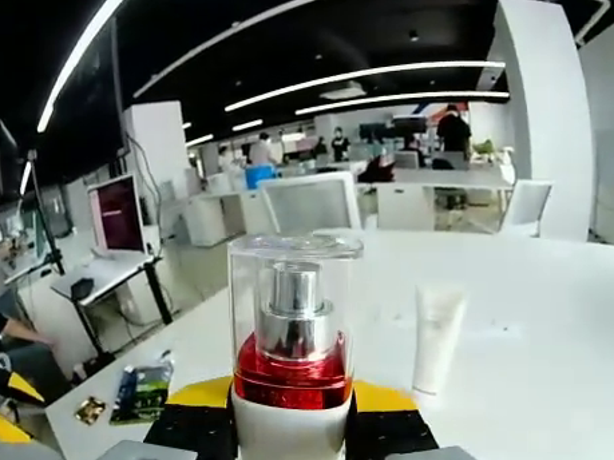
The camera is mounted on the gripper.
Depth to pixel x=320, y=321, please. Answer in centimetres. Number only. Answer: 7.1
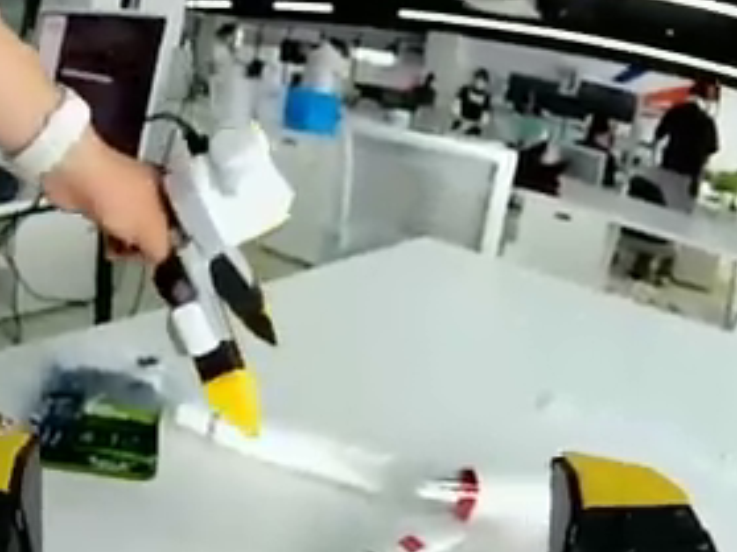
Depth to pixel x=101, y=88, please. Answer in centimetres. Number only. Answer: 72.4
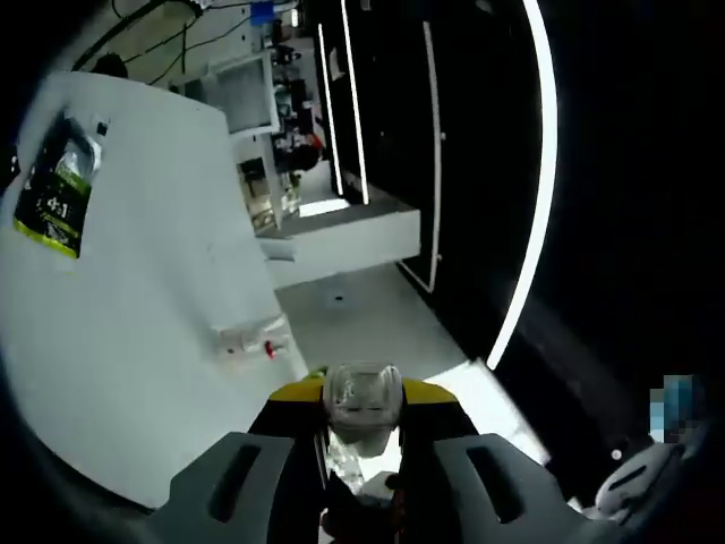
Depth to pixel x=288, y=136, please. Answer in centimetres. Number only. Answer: 378.0
